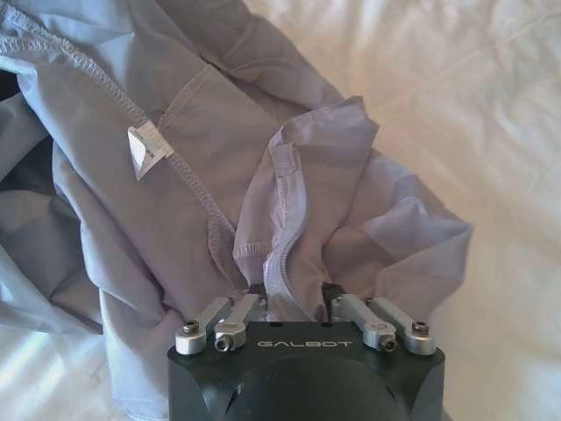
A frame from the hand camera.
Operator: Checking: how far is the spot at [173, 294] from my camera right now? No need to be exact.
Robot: About 21 centimetres from the camera.
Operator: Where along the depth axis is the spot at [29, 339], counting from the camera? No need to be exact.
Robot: It's about 21 centimetres away.
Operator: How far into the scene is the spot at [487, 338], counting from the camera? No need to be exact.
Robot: Depth: 27 centimetres.
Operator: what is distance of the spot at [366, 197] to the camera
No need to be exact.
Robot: Roughly 31 centimetres.
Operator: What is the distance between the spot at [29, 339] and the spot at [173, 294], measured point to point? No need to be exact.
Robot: 9 centimetres
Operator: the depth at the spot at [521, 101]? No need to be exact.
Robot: I'd say 46 centimetres.
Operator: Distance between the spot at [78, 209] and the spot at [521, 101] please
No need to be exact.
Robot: The distance is about 53 centimetres.
